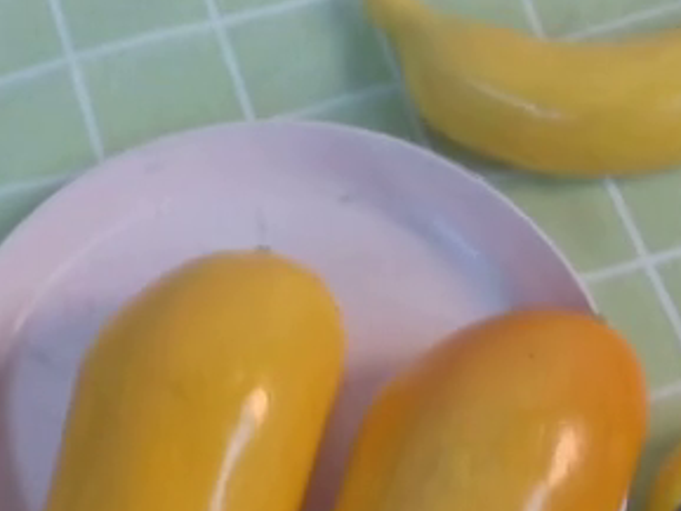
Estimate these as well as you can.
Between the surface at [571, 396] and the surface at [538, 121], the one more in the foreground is the surface at [571, 396].
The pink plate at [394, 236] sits 427 millimeters from the camera.
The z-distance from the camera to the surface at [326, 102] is 452 millimeters.
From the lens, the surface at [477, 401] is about 342 millimeters away.
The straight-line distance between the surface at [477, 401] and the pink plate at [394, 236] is 96 millimeters.
